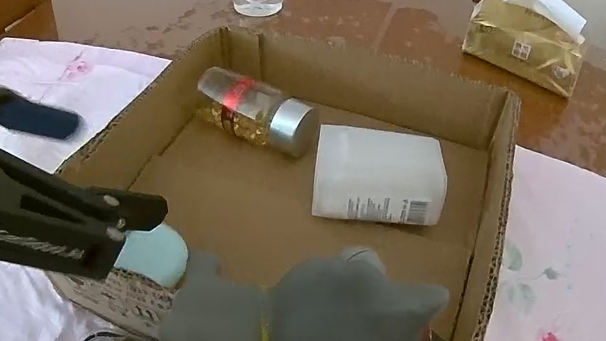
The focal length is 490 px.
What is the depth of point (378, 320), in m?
0.11
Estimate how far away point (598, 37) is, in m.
1.09
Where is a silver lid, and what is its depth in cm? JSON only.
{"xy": [295, 121], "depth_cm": 32.9}
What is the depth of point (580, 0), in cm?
103.8
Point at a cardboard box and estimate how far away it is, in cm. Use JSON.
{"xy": [241, 201], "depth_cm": 33.1}
